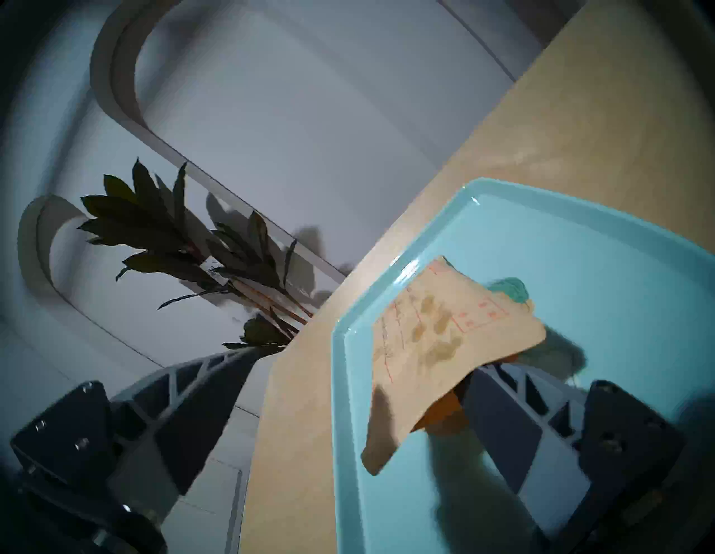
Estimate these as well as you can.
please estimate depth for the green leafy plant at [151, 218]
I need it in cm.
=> 95.8
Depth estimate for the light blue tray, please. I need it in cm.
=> 15.7
